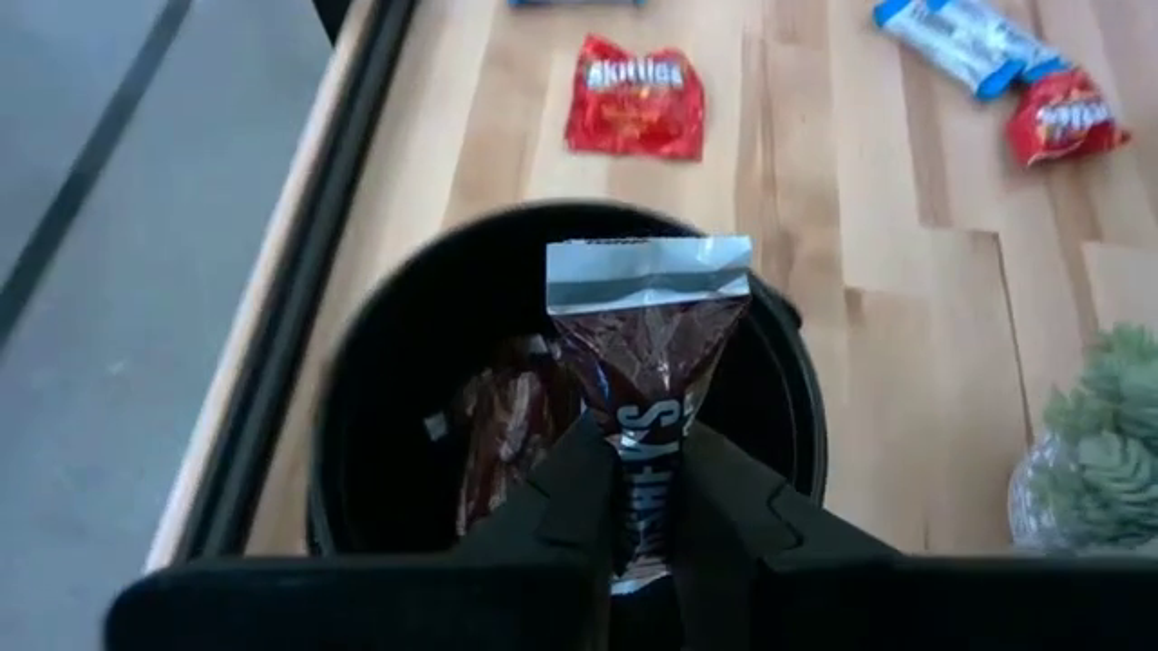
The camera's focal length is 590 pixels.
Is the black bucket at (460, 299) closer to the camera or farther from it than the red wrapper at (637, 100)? closer
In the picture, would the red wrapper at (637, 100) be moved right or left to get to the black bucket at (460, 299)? left
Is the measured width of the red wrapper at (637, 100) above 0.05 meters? yes
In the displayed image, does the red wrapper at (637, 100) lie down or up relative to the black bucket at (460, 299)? up
